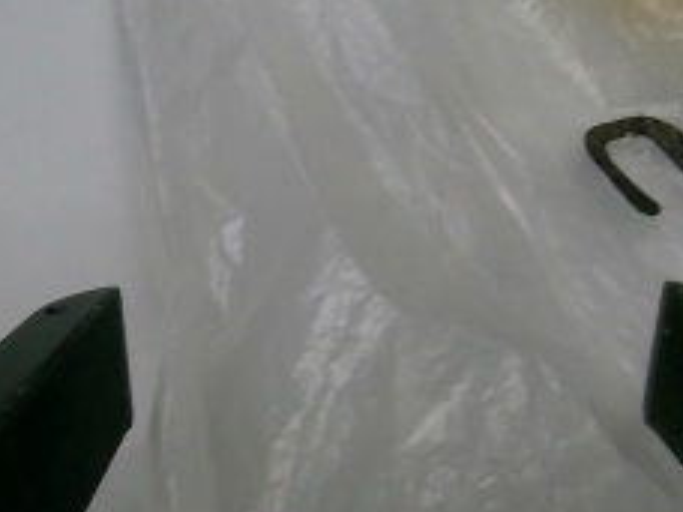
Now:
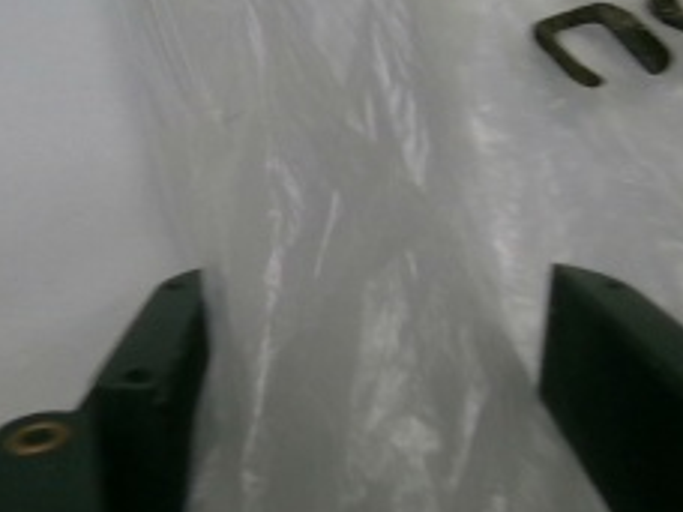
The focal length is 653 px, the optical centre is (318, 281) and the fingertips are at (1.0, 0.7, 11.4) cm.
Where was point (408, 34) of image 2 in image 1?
[447, 156]
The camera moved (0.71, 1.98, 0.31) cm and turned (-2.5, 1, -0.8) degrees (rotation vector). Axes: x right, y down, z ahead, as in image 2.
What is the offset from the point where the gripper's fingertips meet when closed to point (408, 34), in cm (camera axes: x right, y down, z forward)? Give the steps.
Same point in image 1: (447, 156)
Lens distortion: small
Corrected for the turn = (447, 156) rotated by (2.5, -1, 0.8) degrees = (438, 128)
Disparity in y = 128 − 34 = 94 px
Pixels from centre = 128 − 281 = -153 px
Depth = (focal length × move down − pixels from centre × move ahead) ÷ disparity = (653 × 1.98 − (-153) × 0.31) ÷ 94 = (1292.94 − (-47.43)) ÷ 94 = 1340.37 ÷ 94 = 14.3 cm
Right of the camera = (x − centre x) × depth ÷ focal length = (408 − 318) × 14.3 ÷ 653 = 2.0 cm
Down from the camera = (y − centre y) × depth ÷ focal length = (34 − 281) × 14.3 ÷ 653 = -5.4 cm
From the fingertips = (right, down, depth) − fingertips = (2.0, -5.4, 14.3) − (1.0, 0.7, 11.4) = (1.0, -6.1, 2.9) cm
Would the fingertips close on that exact spot? no
